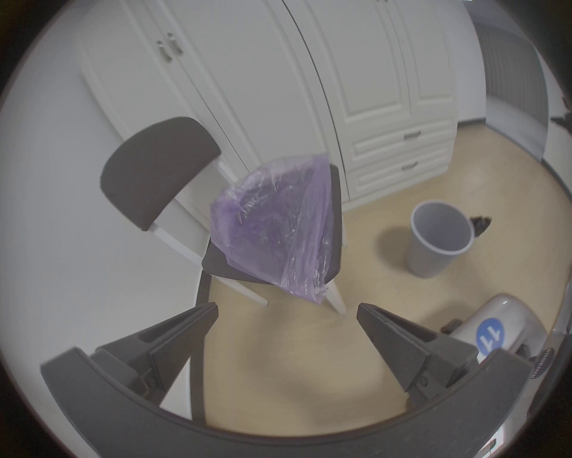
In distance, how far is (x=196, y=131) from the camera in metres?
0.414

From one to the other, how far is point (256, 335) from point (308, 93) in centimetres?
102.2

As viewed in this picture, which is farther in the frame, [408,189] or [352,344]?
[408,189]

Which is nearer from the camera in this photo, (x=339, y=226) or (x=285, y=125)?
(x=339, y=226)

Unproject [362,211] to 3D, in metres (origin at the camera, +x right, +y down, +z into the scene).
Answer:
(0.442, -0.103, 0.828)

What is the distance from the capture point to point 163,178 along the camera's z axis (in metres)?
0.321

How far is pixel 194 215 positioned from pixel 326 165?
704mm

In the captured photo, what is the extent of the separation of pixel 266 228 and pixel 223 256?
0.156 meters

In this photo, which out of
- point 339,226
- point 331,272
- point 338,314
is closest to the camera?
point 331,272

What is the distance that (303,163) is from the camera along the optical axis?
1.406 ft

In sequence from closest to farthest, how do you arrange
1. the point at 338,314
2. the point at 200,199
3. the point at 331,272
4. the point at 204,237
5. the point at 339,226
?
the point at 331,272
the point at 339,226
the point at 338,314
the point at 200,199
the point at 204,237

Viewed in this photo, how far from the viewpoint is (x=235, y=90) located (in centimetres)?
40.1

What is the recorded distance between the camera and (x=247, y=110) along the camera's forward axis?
1.499 feet

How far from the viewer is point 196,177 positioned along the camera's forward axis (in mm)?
607

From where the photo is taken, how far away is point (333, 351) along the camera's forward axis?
0.471 meters

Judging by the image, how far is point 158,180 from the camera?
309 millimetres

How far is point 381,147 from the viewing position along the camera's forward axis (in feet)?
1.946

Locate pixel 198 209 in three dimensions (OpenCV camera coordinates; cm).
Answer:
(-44.7, -10.5, 72.7)

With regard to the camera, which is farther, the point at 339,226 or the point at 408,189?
the point at 408,189

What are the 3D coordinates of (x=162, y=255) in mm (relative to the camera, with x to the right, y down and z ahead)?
(-674, 144, 702)

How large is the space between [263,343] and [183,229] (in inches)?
33.10

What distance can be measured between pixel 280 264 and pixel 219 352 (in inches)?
30.26

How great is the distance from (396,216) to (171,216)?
51.18 inches
